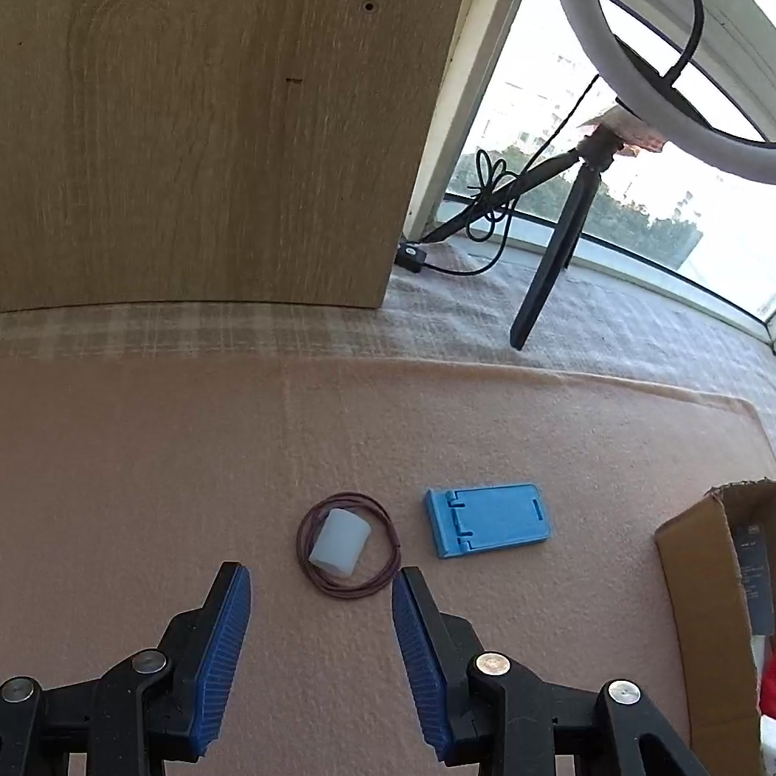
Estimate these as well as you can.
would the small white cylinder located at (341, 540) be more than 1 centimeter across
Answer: Yep
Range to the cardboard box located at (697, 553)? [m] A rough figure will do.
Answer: 0.21
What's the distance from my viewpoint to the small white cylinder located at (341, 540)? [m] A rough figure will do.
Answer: 0.21
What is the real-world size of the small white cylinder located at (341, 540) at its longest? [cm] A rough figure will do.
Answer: 3
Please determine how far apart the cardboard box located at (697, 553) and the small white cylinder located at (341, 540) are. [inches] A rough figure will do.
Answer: 9
